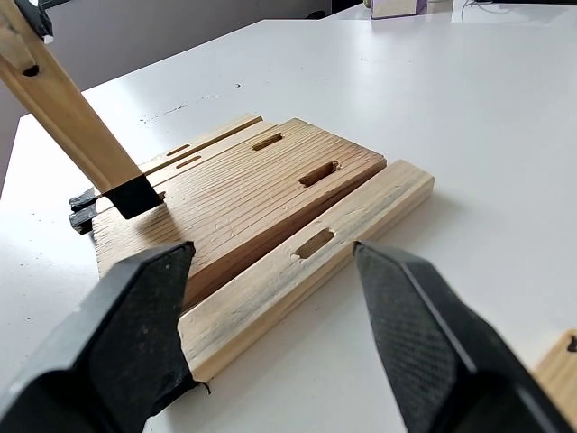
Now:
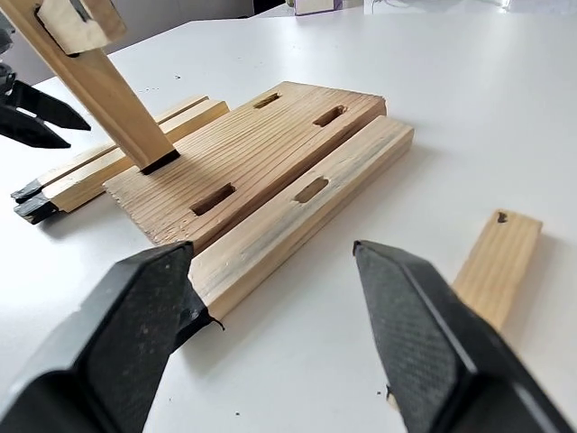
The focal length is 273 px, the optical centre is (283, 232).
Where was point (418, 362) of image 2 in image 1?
on the gripper
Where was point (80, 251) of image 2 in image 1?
hidden
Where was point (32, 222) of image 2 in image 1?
[81, 232]
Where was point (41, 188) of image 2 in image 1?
[95, 198]
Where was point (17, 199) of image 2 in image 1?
[73, 207]
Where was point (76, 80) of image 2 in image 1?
moved
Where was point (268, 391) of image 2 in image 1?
out of view
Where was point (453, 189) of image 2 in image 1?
[519, 280]
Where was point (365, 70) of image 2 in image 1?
[437, 96]
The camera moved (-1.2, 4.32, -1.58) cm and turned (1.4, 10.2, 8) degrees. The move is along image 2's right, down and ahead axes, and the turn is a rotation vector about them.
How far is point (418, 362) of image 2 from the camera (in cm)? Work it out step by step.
In image 1: it moves with the camera, so can't triangulate
Depth ≈ 6.0 cm
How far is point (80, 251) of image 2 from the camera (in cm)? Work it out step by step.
In image 1: hidden, so can't triangulate
Depth ≈ 21.7 cm
